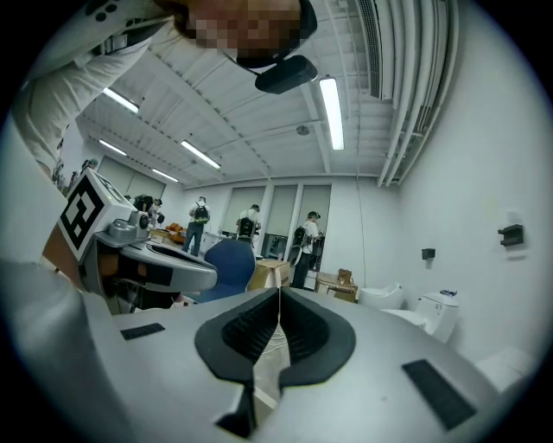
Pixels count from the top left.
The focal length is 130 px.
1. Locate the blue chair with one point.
[227, 265]
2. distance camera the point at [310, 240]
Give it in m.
roughly 2.61 m
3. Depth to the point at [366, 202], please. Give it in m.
roughly 2.68 m
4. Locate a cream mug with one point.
not in the image
